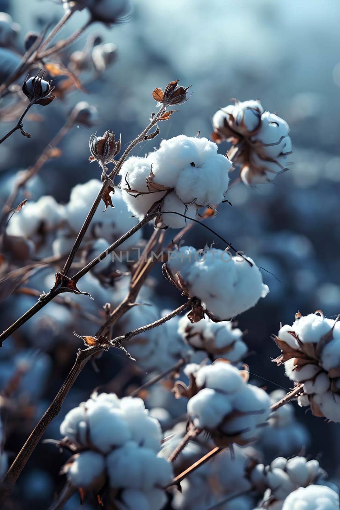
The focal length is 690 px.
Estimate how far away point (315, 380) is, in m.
0.48
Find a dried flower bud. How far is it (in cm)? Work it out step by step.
Position in the image: (171, 94)
Edges: (153, 97), (189, 88)
Size in the image = √((189 − 153)² + (97 − 88)²) = 37 px
Actual size ≈ 2.3 cm
Depth = focal length × actual size ÷ size in the image = 690 × 2.3 ÷ 37 = 42.9 cm
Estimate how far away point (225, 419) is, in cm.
49.3
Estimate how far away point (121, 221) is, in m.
0.63
